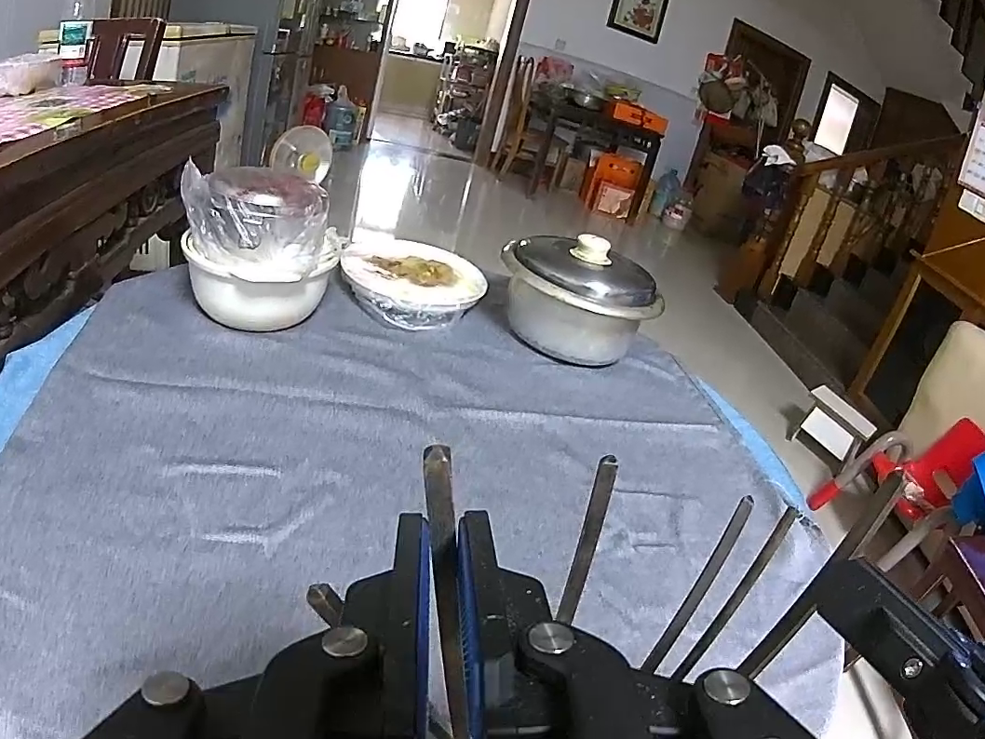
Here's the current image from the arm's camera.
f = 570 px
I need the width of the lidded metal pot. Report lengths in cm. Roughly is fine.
20 cm

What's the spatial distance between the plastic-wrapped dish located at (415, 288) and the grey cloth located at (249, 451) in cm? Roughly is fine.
36 cm

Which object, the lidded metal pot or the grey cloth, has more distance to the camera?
the lidded metal pot

